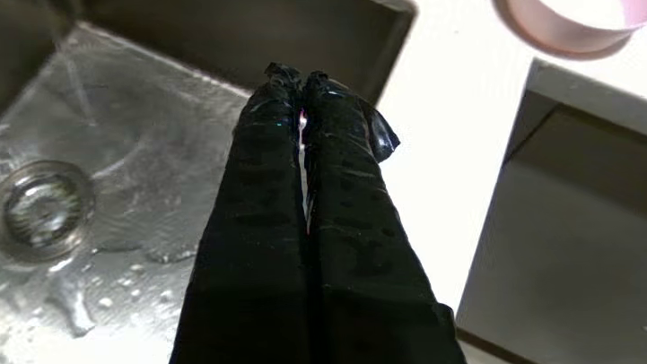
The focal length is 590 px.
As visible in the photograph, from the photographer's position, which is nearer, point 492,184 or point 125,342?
point 492,184

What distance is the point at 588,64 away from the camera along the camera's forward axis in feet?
1.66

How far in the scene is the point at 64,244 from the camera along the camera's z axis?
584 millimetres

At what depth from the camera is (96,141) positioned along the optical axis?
2.095ft

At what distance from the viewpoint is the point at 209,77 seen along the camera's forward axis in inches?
27.29

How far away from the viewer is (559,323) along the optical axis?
3.129 feet

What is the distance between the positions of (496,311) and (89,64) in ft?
2.42

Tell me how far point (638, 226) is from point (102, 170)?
577 mm

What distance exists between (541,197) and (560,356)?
1.583ft

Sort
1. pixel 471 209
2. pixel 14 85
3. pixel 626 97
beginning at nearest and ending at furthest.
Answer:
pixel 471 209
pixel 626 97
pixel 14 85

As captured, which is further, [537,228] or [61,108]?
[537,228]

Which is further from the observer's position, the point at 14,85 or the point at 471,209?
the point at 14,85

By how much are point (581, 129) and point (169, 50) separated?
45.0 cm

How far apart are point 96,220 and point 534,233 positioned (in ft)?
1.71

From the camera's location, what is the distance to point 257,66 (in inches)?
25.67

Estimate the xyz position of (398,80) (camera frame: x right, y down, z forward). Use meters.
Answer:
(0.059, -0.080, 0.468)

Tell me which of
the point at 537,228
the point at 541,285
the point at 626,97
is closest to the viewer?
the point at 626,97

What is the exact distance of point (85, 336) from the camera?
0.55 meters

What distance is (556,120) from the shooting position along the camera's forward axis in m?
0.58

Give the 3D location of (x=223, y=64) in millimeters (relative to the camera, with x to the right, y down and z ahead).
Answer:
(-114, -137, 670)

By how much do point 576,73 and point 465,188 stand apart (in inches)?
6.13

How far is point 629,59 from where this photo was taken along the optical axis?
51.4cm

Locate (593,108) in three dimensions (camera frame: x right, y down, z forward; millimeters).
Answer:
(226, -63, 525)
